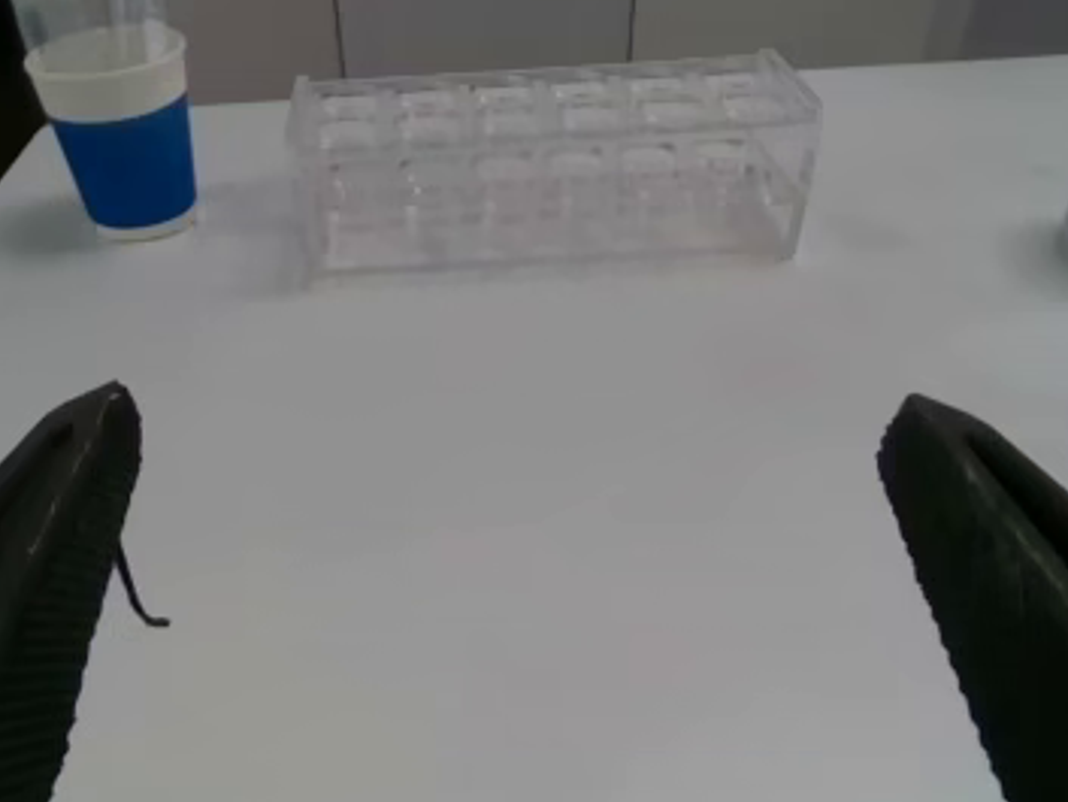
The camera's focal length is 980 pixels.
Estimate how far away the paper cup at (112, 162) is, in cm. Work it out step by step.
Actual size ≈ 10.2 cm
Opposite edges: (102, 28), (119, 236)
Size in pixels = √((119 − 102)² + (236 − 28)²) = 209 px
Depth = focal length × actual size ÷ size in pixels = 980 × 10.2 ÷ 209 = 47.8 cm
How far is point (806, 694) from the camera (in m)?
0.28
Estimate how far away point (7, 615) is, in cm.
8.1
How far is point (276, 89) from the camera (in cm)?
134.7
